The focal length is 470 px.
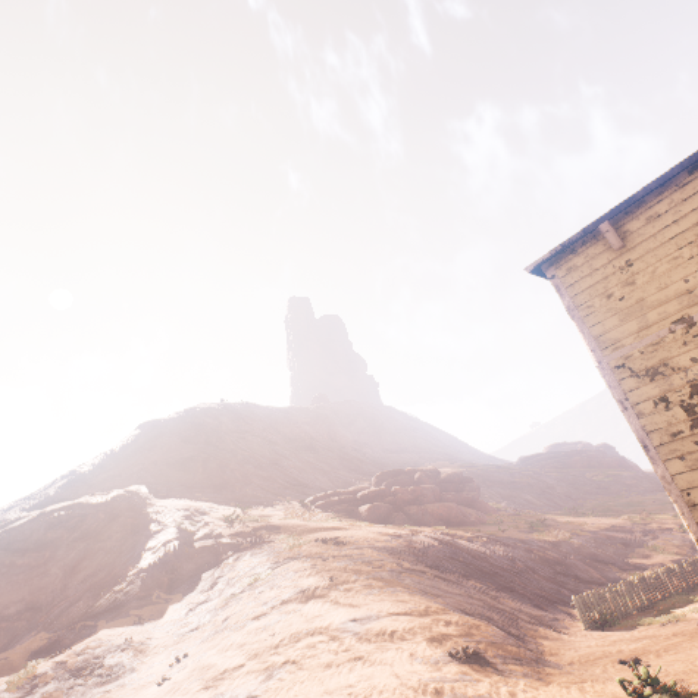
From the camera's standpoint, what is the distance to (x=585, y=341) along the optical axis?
8501mm

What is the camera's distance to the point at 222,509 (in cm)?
3151

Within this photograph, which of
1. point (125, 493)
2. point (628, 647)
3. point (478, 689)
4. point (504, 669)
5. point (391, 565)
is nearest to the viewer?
point (478, 689)

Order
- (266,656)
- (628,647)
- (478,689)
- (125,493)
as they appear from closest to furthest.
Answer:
(478,689), (266,656), (628,647), (125,493)

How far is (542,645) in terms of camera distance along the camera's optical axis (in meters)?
14.8

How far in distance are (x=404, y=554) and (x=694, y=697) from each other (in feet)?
39.0

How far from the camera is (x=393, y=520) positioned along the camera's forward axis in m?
30.6

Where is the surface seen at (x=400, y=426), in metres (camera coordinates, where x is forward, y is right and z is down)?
(81.67, 8.15, 12.88)

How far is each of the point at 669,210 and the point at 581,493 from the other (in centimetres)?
5326

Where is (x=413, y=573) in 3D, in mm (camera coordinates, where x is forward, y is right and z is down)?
(18066, 2219, 8105)

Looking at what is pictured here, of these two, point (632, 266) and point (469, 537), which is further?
point (469, 537)

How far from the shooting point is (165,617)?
1826cm

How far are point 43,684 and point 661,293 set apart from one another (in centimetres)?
2013

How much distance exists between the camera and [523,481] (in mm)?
54778

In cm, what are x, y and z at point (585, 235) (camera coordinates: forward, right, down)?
(860, 414, -203)

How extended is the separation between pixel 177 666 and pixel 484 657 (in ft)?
29.4

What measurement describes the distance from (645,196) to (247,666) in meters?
13.6

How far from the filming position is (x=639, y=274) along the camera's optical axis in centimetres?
798

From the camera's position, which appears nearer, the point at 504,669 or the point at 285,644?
the point at 504,669

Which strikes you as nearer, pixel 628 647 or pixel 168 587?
pixel 628 647

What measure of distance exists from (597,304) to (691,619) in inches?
488

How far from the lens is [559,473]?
59587 millimetres

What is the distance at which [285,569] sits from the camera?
18.9 m
